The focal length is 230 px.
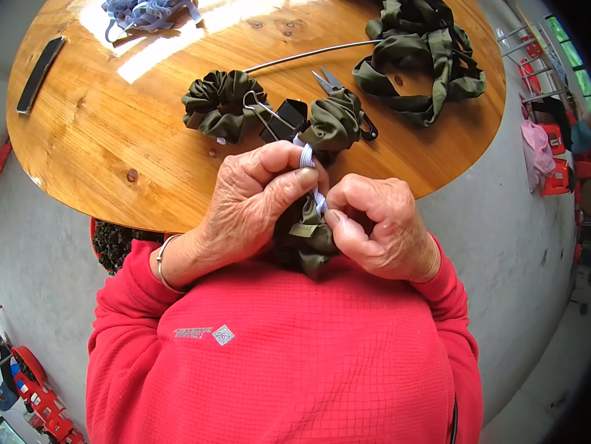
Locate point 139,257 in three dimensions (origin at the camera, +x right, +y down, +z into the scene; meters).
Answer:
(-0.158, 0.037, 0.191)

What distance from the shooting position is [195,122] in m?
0.184

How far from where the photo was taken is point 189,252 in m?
0.169

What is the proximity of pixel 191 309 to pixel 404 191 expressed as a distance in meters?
0.192

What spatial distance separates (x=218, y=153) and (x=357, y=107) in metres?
0.145

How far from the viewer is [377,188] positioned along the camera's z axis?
0.146 meters

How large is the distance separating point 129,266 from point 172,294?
59 mm

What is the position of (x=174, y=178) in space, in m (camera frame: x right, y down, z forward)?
(-0.128, -0.047, 0.214)

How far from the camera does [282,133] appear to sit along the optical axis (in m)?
0.207

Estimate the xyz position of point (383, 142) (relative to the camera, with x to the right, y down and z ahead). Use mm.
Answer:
(106, -92, 243)

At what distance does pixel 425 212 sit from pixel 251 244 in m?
1.139

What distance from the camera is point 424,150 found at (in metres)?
0.249

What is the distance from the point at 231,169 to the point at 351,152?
0.477ft

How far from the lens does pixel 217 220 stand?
0.150 m

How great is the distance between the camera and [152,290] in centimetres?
18.2

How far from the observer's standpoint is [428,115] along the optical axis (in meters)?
0.230

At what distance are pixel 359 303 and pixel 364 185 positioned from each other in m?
0.102

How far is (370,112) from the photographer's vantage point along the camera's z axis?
0.236 metres
